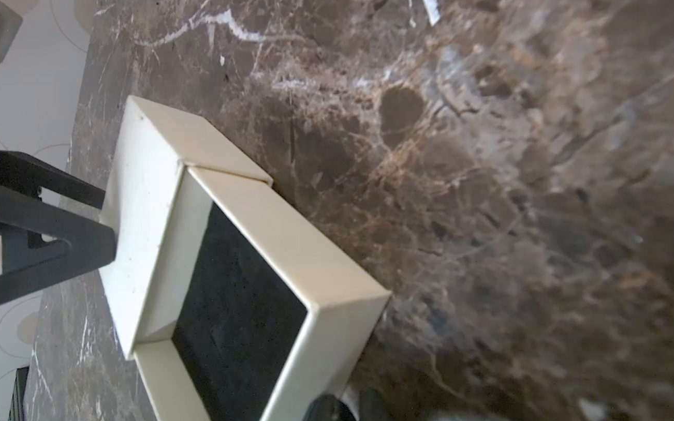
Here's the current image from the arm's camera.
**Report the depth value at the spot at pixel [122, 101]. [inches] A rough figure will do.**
Depth: 12 in.

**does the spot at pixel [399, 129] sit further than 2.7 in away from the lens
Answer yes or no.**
yes

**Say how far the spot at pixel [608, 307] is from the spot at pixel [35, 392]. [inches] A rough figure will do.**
Roughly 24 in.

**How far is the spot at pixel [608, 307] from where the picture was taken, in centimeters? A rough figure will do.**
I'd say 6 cm.

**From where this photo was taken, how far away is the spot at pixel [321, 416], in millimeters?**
About 82 mm.

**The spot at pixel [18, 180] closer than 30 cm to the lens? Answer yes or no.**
yes

